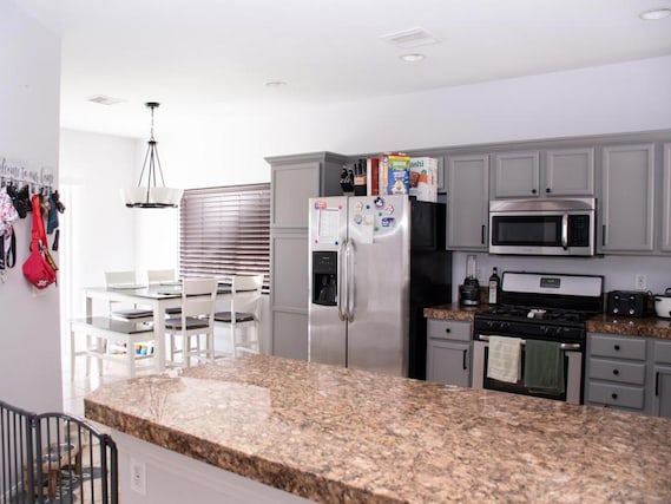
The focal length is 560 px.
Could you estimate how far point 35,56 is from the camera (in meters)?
3.22

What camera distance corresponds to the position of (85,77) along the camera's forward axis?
14.4 ft

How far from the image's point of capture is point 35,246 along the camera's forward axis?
3.07 m

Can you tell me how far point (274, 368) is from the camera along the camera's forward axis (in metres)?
2.05

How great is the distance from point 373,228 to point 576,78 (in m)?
1.84

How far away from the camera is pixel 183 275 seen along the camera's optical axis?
675 centimetres

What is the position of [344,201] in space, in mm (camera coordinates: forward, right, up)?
(4195, 69, 378)

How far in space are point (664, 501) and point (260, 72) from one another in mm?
3873

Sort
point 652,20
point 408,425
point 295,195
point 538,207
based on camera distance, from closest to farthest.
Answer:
point 408,425, point 652,20, point 538,207, point 295,195

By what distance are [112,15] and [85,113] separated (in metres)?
2.85

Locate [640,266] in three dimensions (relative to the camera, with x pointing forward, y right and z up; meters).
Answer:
(3.90, 2.08, -0.10)

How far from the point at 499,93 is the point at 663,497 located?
151 inches

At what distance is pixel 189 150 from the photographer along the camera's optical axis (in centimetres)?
664

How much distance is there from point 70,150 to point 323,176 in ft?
11.7

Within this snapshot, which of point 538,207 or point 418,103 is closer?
point 538,207

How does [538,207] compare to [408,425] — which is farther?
[538,207]

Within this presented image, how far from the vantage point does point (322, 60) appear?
3985mm

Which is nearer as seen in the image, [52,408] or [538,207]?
[52,408]

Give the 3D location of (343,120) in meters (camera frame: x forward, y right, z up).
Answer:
(5.30, 0.08, 1.23)

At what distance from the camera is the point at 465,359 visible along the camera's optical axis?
396cm

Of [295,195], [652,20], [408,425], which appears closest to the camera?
[408,425]

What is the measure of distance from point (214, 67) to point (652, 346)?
11.3 ft

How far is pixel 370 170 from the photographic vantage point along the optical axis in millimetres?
4251
